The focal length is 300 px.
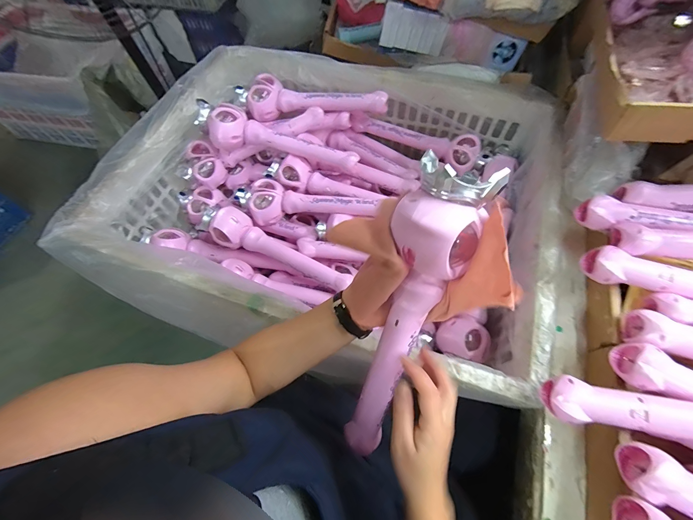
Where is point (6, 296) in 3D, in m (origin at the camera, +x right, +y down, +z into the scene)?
(-1.345, 0.146, 1.181)

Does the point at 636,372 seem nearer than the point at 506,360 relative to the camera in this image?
Yes

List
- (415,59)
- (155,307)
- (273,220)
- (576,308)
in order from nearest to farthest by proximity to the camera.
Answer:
(576,308), (155,307), (273,220), (415,59)

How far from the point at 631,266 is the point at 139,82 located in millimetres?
1463

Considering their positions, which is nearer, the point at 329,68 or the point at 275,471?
the point at 275,471

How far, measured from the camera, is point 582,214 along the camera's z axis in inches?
17.58

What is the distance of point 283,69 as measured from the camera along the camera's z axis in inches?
29.81

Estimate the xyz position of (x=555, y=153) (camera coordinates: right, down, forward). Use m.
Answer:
(0.391, -0.199, 0.560)

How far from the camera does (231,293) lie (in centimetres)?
47.1

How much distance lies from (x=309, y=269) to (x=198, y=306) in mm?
236

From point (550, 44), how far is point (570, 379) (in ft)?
2.803

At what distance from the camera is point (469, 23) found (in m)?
0.670

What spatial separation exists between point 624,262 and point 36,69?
226.6 cm

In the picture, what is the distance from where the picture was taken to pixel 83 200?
0.549 meters

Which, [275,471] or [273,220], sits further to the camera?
[273,220]

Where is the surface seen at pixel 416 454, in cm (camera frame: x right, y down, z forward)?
(6.8, 18.8, 28.8)

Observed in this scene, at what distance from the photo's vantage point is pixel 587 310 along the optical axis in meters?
0.444

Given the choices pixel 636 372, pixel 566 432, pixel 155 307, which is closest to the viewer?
pixel 636 372

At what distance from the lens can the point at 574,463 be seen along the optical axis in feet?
1.214

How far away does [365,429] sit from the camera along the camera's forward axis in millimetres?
373

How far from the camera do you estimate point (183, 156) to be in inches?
26.67

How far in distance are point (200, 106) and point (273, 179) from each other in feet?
0.684

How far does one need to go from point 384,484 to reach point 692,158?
2.174 feet
